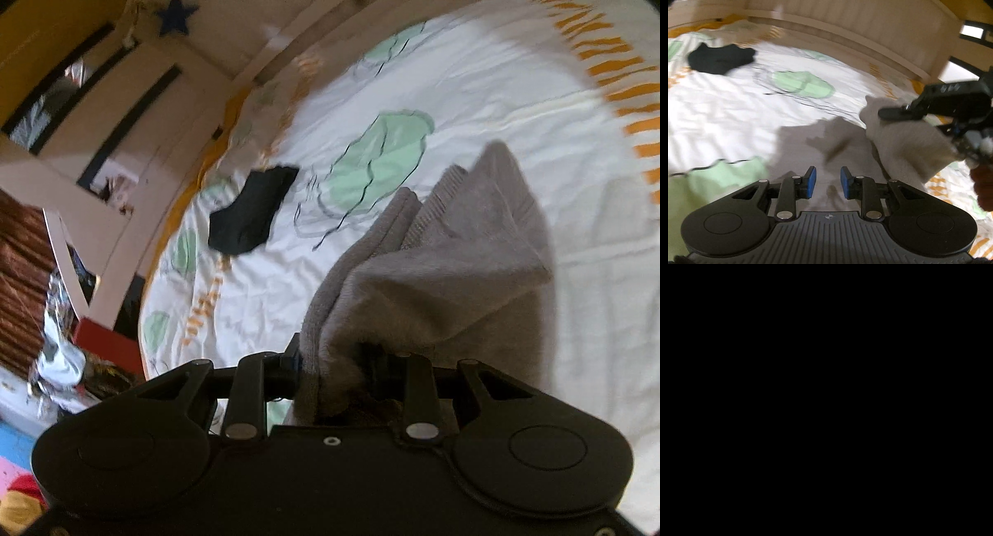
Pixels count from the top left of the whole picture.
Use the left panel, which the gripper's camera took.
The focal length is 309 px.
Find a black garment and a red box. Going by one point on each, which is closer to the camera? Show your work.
Black garment: pixel (248, 210), depth ≈ 64.2 cm
Red box: pixel (108, 342), depth ≈ 84.9 cm
Compare the depths: 64.2 < 84.9
Closer to the camera: black garment
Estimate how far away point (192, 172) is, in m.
1.110
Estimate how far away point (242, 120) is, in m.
1.102
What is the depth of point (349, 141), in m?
0.579
